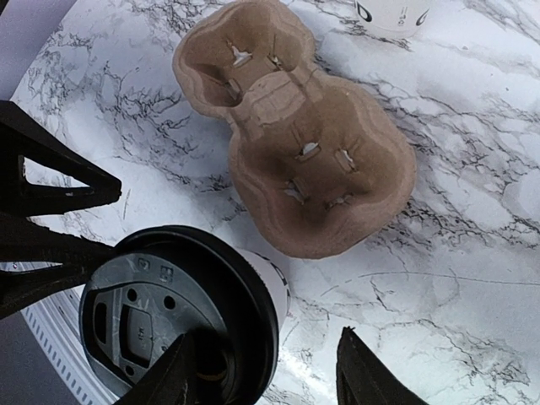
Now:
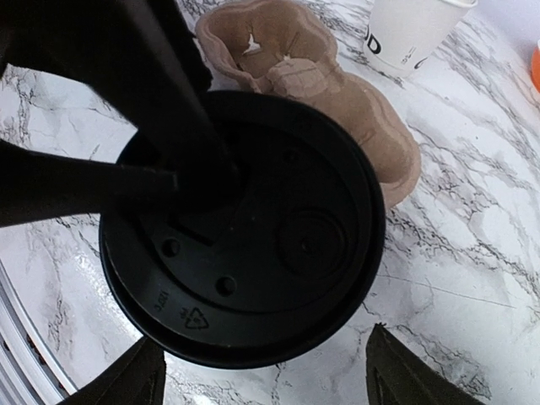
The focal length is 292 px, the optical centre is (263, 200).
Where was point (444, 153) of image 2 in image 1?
[466, 120]
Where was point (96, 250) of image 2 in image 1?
hidden
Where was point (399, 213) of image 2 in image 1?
[416, 203]
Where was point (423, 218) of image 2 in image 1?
[444, 203]
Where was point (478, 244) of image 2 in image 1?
[514, 220]
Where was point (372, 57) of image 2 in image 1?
[368, 25]
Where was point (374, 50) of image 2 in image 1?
[366, 18]
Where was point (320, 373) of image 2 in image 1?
hidden
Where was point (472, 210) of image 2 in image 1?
[506, 182]
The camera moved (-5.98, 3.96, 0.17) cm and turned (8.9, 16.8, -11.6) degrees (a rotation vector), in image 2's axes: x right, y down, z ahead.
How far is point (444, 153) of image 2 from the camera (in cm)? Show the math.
In image 1: (466, 120)
Lens distortion: too large to triangulate
Depth ≈ 23.1 cm
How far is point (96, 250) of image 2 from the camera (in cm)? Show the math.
In image 1: hidden, so can't triangulate
Depth ≈ 18.5 cm
